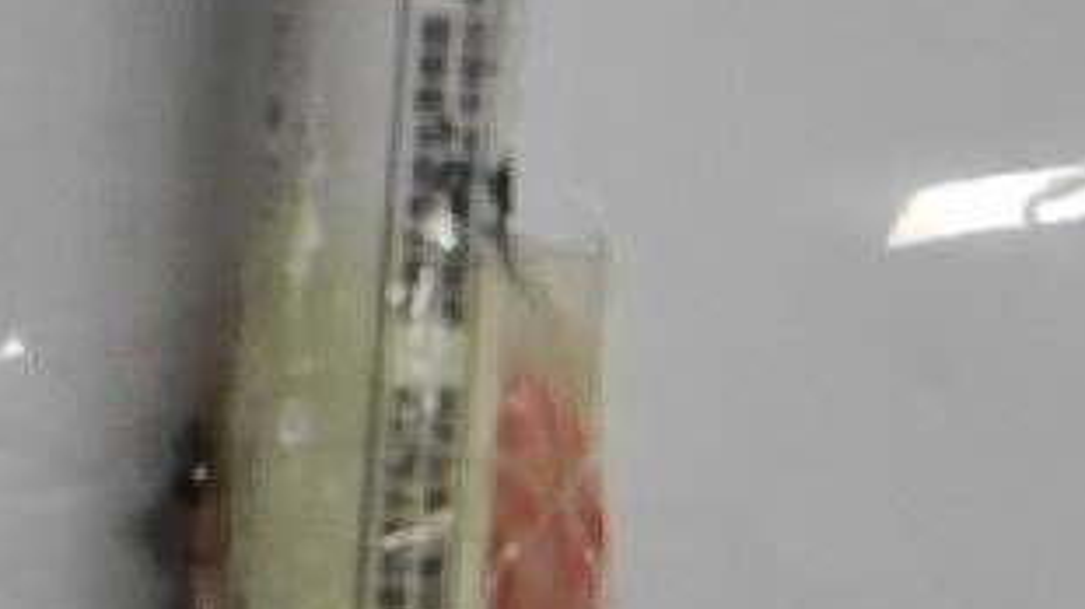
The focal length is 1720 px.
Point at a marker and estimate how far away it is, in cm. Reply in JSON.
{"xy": [348, 537], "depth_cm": 8.8}
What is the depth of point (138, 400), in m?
0.11
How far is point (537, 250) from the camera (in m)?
0.11
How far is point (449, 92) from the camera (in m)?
0.09
